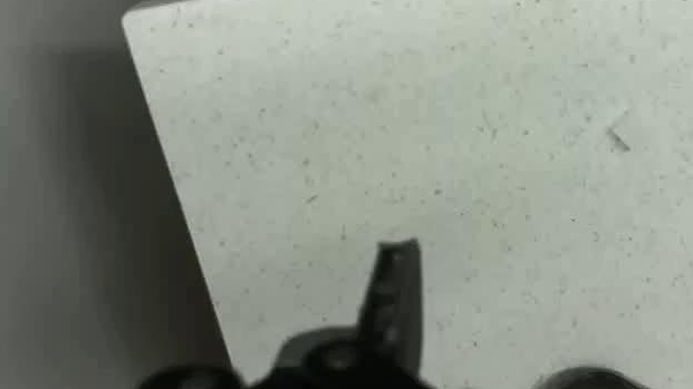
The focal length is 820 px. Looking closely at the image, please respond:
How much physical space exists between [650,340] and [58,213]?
0.330 meters

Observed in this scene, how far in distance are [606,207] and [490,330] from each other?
81 mm

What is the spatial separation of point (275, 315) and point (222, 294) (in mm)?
25

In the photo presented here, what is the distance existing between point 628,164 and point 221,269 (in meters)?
0.188

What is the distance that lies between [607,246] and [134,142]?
0.357m

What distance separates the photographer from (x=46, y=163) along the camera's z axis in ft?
1.604

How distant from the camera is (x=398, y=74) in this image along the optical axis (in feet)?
1.128

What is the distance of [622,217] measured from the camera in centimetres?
36.5

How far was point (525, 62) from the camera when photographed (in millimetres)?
340

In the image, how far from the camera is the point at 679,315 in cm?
38.2

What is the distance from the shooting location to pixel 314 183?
362mm

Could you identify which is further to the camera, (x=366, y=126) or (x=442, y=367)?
(x=442, y=367)

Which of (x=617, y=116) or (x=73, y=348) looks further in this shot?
(x=73, y=348)

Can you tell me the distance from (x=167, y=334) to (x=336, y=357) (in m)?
0.487

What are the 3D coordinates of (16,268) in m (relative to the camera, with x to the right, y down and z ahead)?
(-0.163, 0.037, 0.443)

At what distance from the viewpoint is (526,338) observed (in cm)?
38.8

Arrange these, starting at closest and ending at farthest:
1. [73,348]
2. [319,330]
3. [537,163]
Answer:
[537,163] → [319,330] → [73,348]

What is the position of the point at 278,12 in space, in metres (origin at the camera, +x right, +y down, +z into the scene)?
(-0.027, -0.074, 0.337)

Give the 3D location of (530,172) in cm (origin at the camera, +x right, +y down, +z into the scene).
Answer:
(8.2, -1.0, 35.8)

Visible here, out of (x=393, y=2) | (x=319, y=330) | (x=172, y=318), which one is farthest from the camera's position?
(x=172, y=318)

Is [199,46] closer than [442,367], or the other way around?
[199,46]

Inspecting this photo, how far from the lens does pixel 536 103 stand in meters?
0.346

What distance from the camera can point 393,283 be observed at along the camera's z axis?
0.140 m
